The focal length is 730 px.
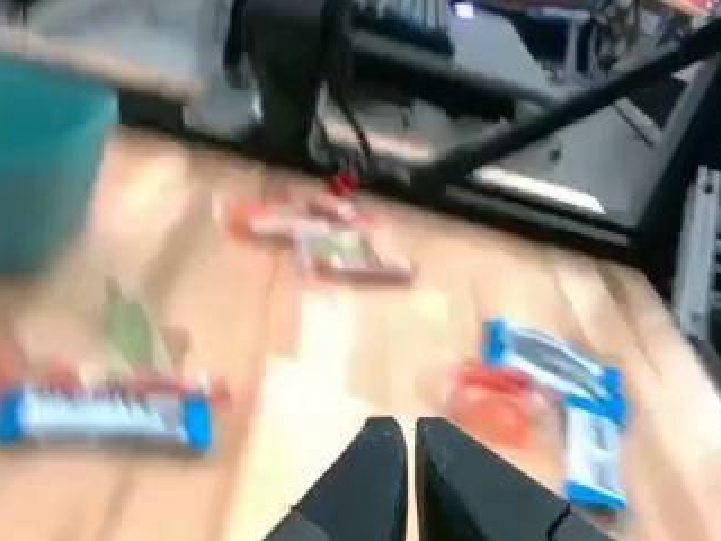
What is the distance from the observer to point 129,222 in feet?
1.64

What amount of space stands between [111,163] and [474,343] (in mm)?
312

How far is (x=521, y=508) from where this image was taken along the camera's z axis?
0.243 ft

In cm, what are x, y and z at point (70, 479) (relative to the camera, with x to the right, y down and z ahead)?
(-12.1, 8.7, 29.6)

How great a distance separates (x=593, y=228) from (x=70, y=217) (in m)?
0.47

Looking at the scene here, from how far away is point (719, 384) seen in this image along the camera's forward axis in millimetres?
533

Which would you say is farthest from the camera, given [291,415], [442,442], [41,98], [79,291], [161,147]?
[161,147]

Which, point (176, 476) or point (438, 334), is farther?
point (438, 334)

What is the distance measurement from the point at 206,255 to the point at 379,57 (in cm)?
54.9

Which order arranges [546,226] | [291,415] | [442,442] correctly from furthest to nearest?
1. [546,226]
2. [291,415]
3. [442,442]

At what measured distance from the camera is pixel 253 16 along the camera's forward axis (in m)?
0.60

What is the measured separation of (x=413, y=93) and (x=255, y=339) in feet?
2.09

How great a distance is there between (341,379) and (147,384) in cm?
11.0

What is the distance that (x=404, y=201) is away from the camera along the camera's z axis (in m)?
0.67

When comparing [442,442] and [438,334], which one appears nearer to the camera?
[442,442]

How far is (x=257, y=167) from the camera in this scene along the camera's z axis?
0.65m

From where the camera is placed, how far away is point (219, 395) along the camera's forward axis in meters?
0.37

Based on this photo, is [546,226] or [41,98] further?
[546,226]

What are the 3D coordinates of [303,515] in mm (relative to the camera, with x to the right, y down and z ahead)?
(-6, 25, 72)

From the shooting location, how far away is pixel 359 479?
0.267 feet

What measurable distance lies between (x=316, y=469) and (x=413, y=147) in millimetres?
477

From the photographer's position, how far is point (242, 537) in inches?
11.58

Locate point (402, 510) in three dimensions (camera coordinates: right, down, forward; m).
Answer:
(0.004, 0.025, 0.075)
